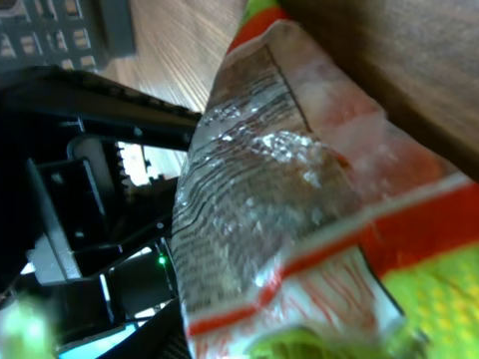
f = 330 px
The packet at pixel (351,255) within 100 mm of the fingers' ends?
[a] Yes
[b] No
-> a
